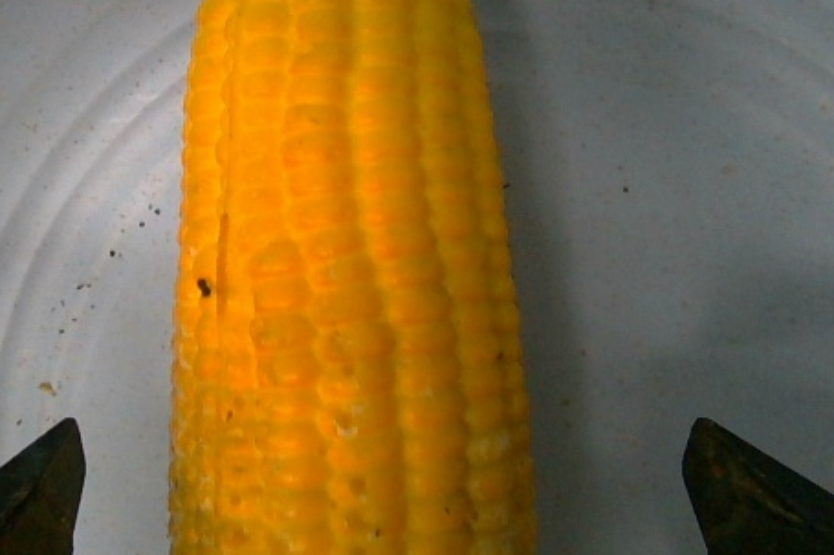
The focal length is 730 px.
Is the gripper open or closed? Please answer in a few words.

The gripper is open.

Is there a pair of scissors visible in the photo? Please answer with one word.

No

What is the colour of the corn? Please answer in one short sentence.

The corn is yellow.

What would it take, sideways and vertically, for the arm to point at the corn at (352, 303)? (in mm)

Left: 3 millimetres, up: 26 millimetres.

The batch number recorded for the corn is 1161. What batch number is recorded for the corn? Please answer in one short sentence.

The batch number recorded for the corn is 1161.

